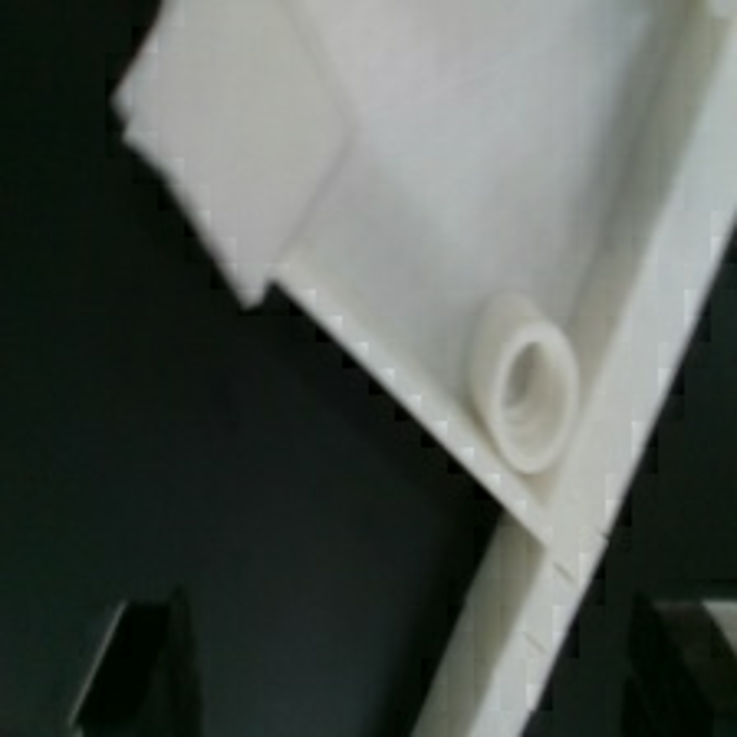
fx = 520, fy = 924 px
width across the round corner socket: 38 mm
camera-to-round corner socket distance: 197 mm
